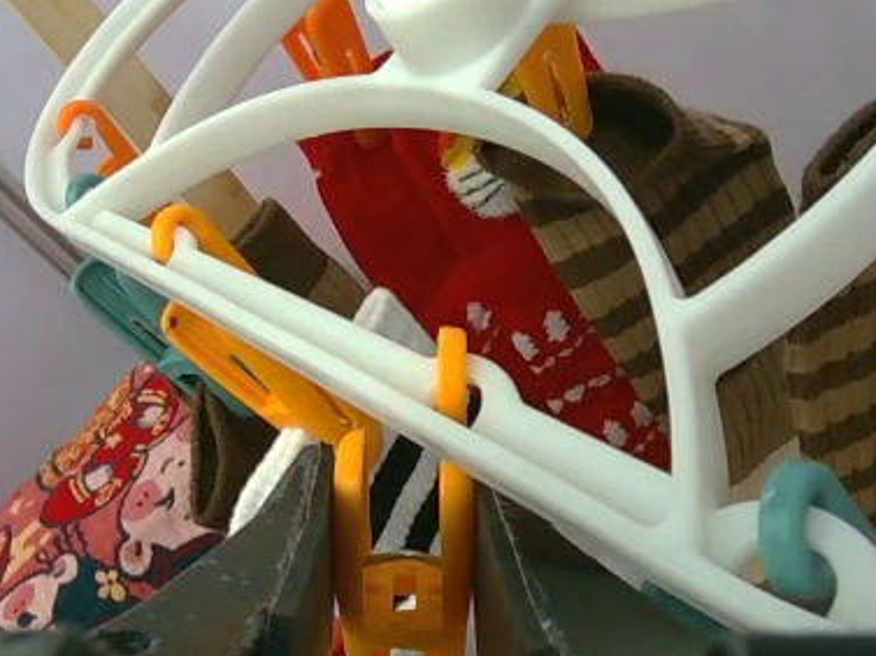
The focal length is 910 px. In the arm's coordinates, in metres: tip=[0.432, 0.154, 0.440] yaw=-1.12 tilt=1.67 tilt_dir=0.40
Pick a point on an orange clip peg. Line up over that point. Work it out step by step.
Orange clip peg: pixel (407, 596)
Going straight down, the gripper lands at: (409, 480)
Gap right in the picture ≈ 0.003 m
Gap up in the picture ≈ -0.026 m
Picture right, in the arm's axes = (cos(yaw), sin(yaw)) = (cos(-1.12), sin(-1.12)) = (0.436, -0.900)
Picture up, in the arm's axes = (-sin(yaw), cos(yaw)) = (0.900, 0.436)
Move = gap right · picture right + gap up · picture up = 0.003 · (0.436, -0.900) + (-0.026) · (0.900, 0.436) = (-0.022, -0.014) m
New position = tip + move = (0.432, 0.154) + (-0.022, -0.014) = (0.410, 0.140) m
Distance to move = √((-0.022)² + (-0.014)²) = 0.026 m
Lined up already (within 0.02 m)? 0.026 ≥ 0.02, so no
